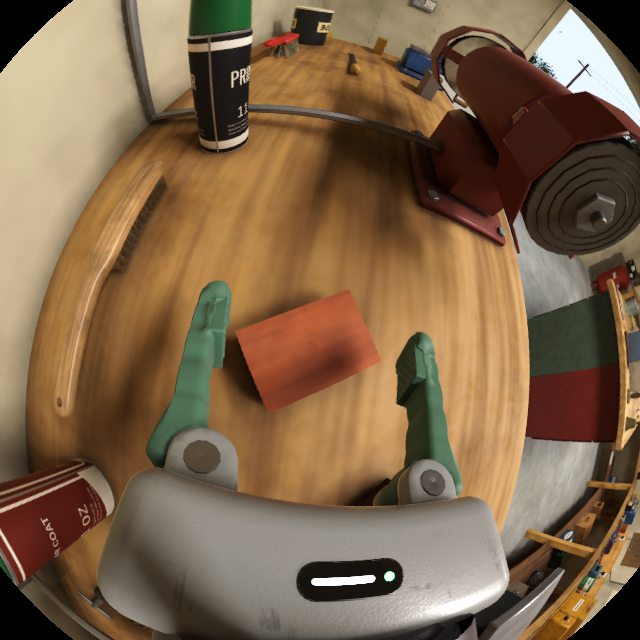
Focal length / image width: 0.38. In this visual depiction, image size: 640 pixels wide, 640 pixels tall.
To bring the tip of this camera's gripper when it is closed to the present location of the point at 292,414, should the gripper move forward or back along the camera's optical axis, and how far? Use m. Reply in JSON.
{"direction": "forward", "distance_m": 0.052}

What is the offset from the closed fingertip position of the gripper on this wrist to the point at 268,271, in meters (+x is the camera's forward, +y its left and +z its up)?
(0.078, 0.047, 0.048)

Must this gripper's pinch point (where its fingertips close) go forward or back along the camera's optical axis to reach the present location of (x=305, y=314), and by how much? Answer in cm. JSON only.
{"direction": "forward", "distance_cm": 3.8}

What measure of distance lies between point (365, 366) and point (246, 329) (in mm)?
89

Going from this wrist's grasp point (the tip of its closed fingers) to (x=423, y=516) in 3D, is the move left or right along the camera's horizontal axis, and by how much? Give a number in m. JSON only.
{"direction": "right", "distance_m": 0.022}

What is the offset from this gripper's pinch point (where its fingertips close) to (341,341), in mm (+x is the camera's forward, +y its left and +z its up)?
(39, -15, -11)

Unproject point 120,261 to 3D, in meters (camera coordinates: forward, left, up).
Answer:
(0.181, 0.199, 0.058)

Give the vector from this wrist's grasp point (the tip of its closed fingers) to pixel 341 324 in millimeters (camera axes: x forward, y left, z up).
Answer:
(42, -15, 1)

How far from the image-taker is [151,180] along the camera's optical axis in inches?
6.93

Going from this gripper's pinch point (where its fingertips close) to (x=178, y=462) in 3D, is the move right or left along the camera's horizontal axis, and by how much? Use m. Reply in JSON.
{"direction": "left", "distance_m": 0.033}

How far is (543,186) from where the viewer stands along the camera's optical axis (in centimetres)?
10.5

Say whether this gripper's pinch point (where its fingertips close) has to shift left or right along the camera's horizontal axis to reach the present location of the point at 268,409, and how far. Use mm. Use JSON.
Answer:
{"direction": "left", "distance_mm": 35}

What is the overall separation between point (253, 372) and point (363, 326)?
0.086 m

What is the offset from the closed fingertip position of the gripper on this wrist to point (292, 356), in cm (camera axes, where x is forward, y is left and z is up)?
(2.9, 1.9, -2.0)

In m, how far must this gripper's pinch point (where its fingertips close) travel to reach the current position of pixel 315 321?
0.039

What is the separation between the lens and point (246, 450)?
0.173 metres

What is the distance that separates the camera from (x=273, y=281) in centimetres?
21.2

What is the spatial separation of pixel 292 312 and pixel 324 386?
5.7 cm

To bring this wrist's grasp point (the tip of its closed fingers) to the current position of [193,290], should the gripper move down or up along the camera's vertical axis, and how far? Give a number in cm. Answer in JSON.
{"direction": "up", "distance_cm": 3.1}

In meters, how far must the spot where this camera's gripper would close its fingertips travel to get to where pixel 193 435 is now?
0.094
